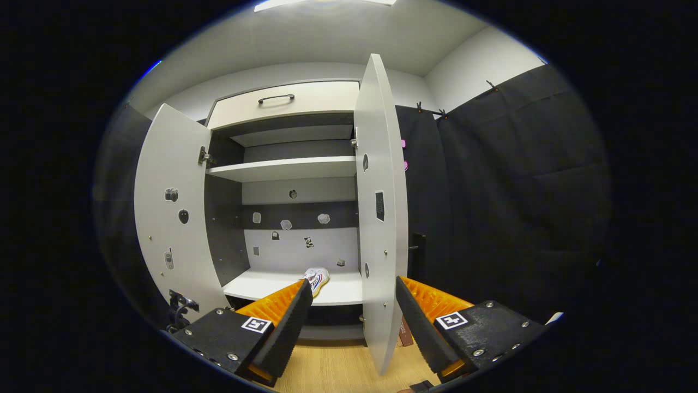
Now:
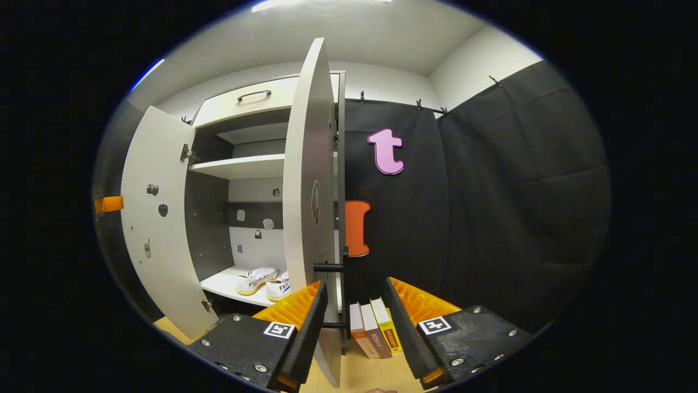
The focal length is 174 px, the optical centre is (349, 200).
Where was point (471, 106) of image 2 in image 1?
[469, 108]
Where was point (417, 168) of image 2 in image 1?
[419, 168]
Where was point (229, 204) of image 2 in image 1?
[243, 207]
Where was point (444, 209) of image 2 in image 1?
[445, 206]
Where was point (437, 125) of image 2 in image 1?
[436, 127]
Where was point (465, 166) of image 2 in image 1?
[463, 166]
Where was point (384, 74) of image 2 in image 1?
hidden
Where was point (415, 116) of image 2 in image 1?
[416, 118]
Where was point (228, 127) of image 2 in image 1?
[245, 130]
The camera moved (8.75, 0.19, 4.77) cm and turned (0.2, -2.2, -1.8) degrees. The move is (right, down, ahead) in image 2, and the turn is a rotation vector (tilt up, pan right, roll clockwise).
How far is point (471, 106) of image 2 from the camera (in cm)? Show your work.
Match in image 1: (469, 108)
Lens distortion: too large to triangulate
Depth by eye ≈ 70.3 cm
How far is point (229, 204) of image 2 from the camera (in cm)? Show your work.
Match in image 1: (243, 207)
Lens distortion: too large to triangulate
Depth by eye ≈ 64.4 cm
